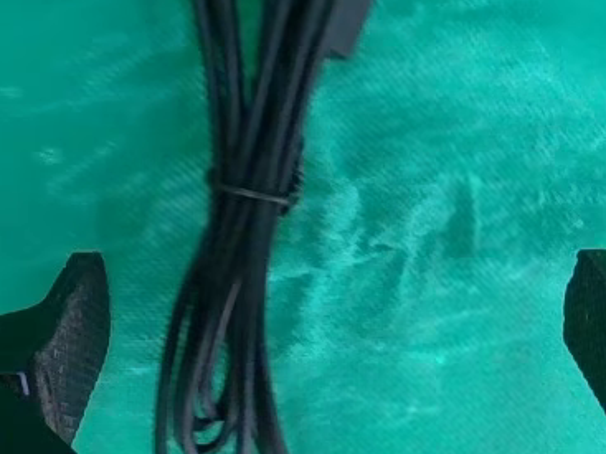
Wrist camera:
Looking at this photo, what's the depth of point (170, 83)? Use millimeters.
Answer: 154 millimetres
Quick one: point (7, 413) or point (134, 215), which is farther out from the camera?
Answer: point (134, 215)
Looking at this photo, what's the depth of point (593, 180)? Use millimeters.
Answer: 182 millimetres
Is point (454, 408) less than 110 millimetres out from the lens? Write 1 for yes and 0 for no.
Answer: 0
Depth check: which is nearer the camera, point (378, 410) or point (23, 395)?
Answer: point (23, 395)
